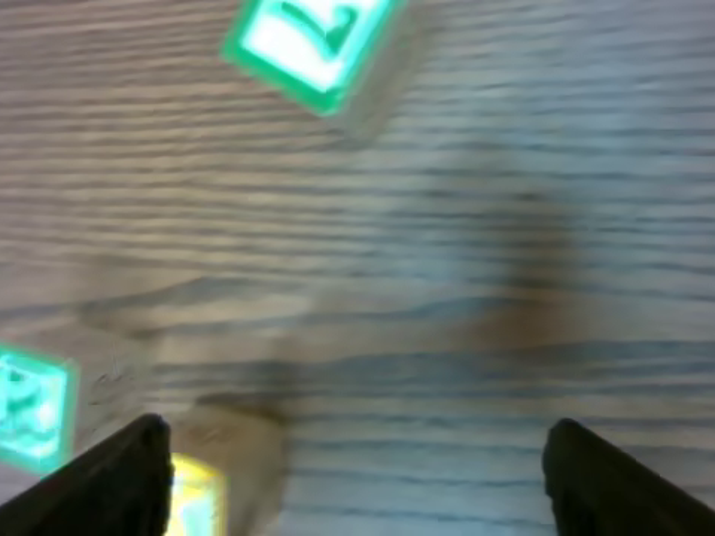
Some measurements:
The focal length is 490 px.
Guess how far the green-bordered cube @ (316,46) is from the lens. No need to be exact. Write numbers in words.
nine centimetres
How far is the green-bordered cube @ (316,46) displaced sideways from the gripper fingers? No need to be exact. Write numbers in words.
one centimetre to the left
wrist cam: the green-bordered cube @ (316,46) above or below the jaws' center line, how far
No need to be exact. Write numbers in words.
seven centimetres up
